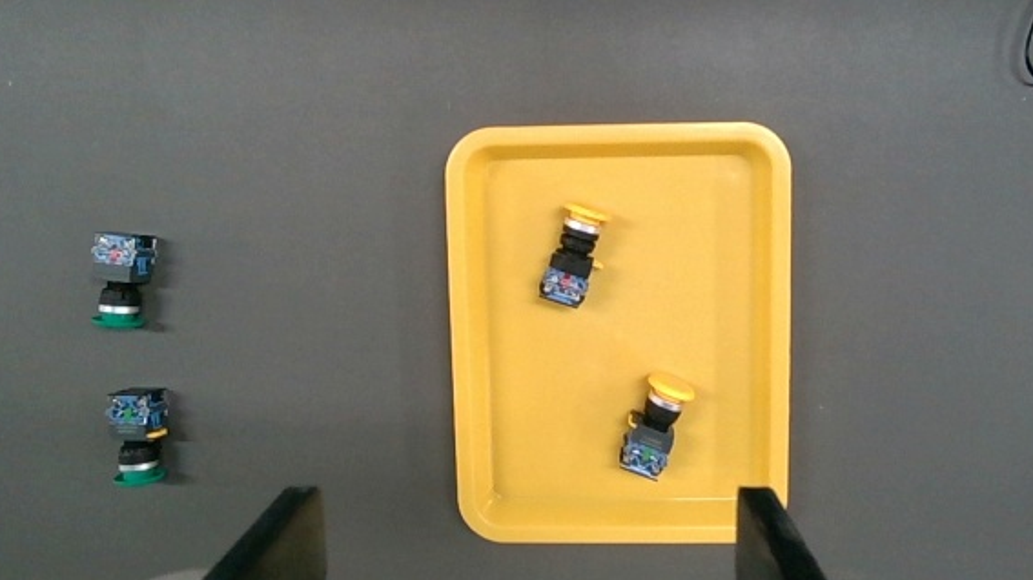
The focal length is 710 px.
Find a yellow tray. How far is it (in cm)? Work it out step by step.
Pixel: (689, 289)
Endpoints: (618, 126), (618, 540)
Size in the image = 540 - 126 = 414 px
True size ≈ 33.0 cm
Distance = focal length · true size / size in the image = 710 · 33.0 / 414 = 56.6 cm
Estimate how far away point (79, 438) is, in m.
0.623
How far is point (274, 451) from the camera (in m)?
0.613
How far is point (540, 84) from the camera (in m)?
0.568
